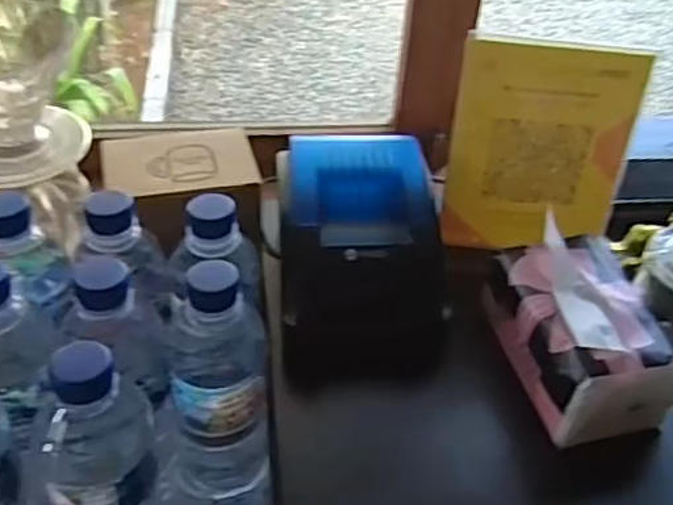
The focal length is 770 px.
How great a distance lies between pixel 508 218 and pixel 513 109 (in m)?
0.113

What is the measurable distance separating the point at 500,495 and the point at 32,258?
36.8cm

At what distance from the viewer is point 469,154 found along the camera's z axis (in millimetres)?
629

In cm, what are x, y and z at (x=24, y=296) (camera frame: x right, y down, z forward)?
(-19.8, 2.6, 50.6)

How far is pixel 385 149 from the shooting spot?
618mm

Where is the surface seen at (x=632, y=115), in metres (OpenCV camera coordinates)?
(0.236, -0.110, 0.589)

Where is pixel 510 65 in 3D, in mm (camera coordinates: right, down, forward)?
(135, -145, 573)

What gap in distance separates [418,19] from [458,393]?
36.8cm

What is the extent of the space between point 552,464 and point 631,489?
57 millimetres

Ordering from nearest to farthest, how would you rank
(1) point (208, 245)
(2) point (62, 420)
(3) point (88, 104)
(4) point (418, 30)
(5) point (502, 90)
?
(2) point (62, 420)
(1) point (208, 245)
(5) point (502, 90)
(4) point (418, 30)
(3) point (88, 104)

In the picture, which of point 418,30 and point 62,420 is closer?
point 62,420

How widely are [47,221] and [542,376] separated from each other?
0.367 m

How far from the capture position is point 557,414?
0.530m

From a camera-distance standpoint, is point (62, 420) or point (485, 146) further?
point (485, 146)

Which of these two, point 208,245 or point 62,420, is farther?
point 208,245

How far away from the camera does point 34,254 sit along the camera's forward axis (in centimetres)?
53.8

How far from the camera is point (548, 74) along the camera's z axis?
22.56 inches

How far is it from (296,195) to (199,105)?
7.698ft

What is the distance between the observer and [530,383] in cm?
55.9

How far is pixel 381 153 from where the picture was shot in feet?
2.023

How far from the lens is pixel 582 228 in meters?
0.661

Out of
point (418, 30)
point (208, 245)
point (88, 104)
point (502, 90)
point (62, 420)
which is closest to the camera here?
point (62, 420)

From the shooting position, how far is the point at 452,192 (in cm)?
65.3
